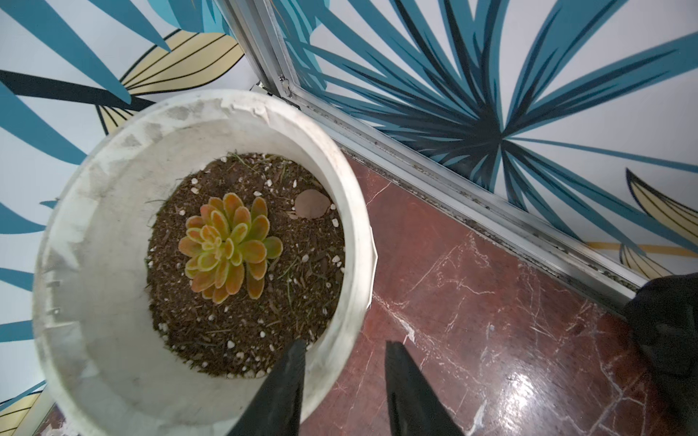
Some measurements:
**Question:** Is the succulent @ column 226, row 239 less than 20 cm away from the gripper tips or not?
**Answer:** Yes.

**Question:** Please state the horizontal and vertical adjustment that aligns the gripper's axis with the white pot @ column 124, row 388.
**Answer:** Left 10.9 cm, then down 3.9 cm.

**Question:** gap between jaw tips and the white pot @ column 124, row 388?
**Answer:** About 11.6 cm.

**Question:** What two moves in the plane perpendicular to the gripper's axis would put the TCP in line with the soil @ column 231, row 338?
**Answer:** Left 7.1 cm, then down 4.5 cm.

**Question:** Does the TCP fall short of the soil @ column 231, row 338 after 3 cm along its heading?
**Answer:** Yes.

